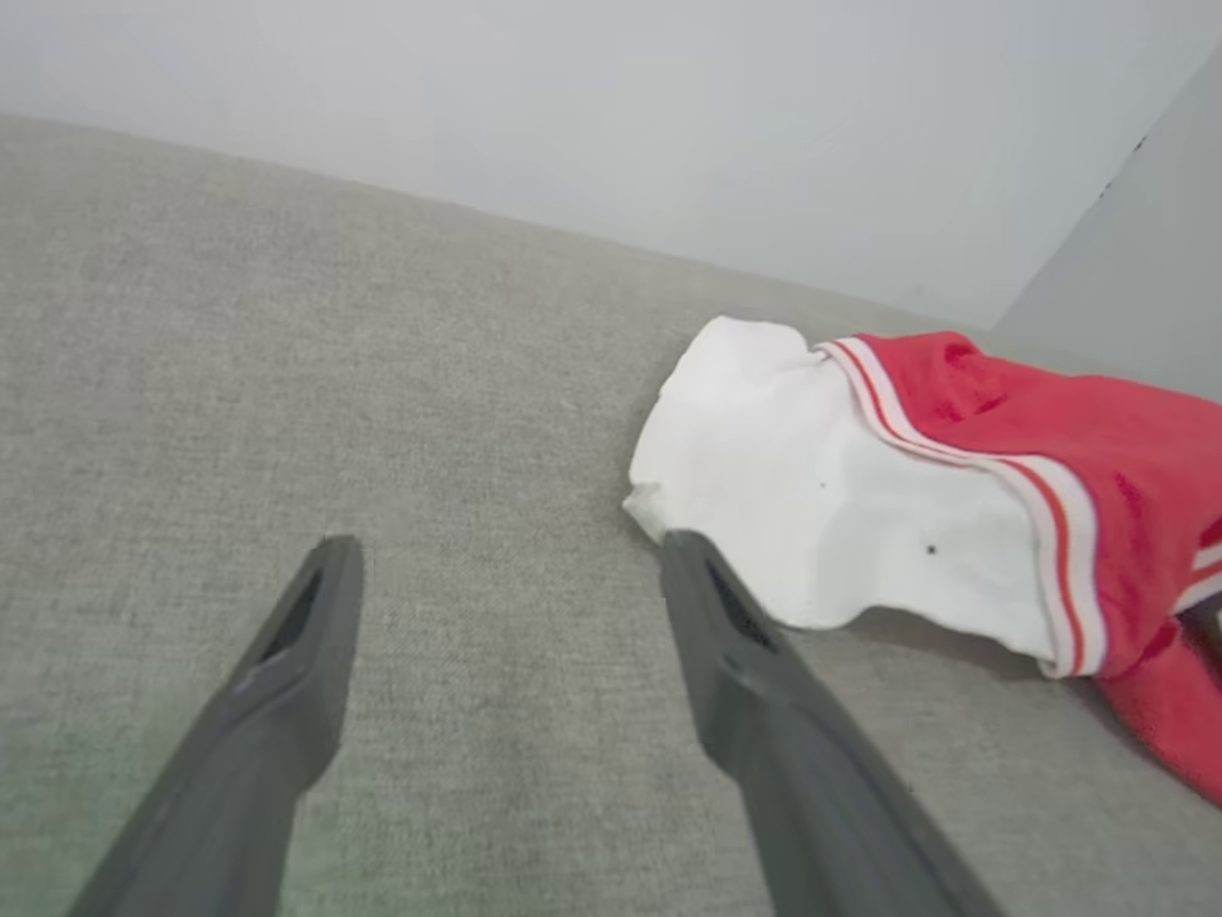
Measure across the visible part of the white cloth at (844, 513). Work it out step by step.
Real span ≈ 12.1 cm
Edge pixels: (661, 394), (1055, 650)
Span in the image = √((1055 − 661)² + (650 − 394)²) = 470 px
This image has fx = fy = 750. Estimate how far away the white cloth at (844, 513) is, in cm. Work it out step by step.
Depth = focal length × real span / span in the image = 750 × 12.1 / 470 = 19.3 cm
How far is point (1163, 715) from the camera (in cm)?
19.3
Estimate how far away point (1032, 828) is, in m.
0.166
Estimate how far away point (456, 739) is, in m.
0.142
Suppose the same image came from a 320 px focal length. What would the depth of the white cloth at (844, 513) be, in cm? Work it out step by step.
Depth = focal length × real span / span in the image = 320 × 12.1 / 470 = 8.2 cm
